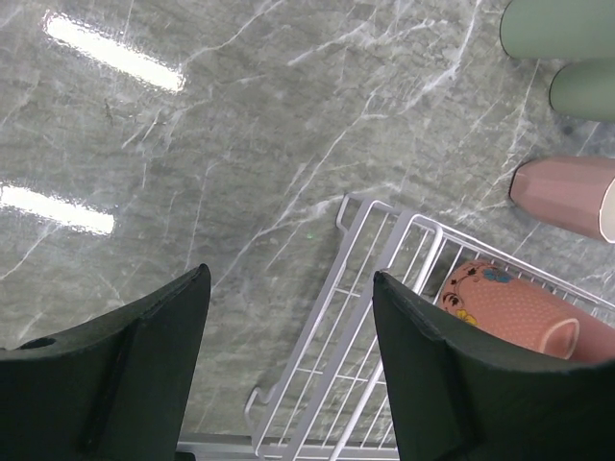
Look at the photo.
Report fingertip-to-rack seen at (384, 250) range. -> approx. 14.7 centimeters
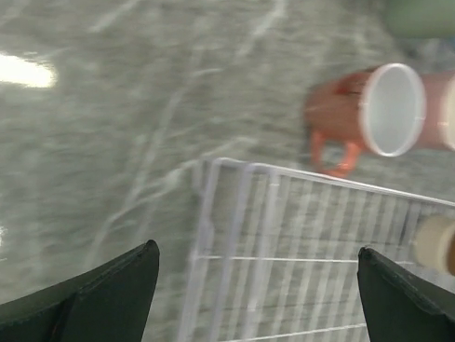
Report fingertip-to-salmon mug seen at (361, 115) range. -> approx. 20.4 centimeters
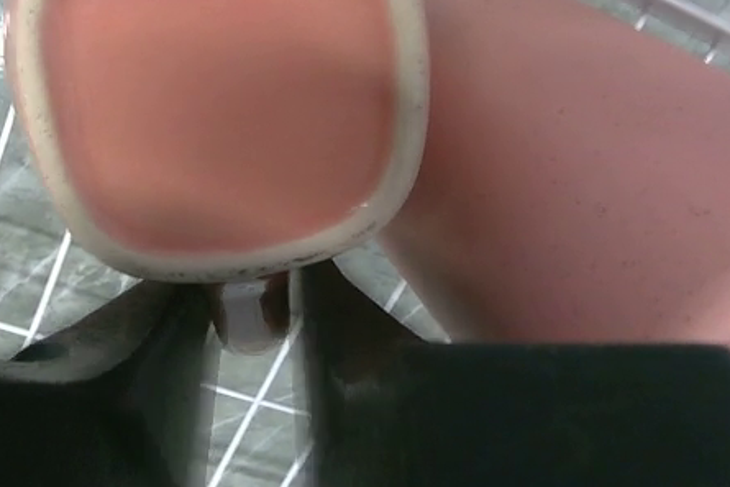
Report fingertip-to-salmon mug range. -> approx. 7.3 centimeters
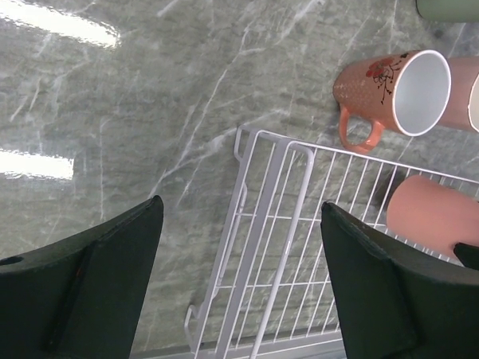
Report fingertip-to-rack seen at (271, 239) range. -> approx. 26.3 centimeters
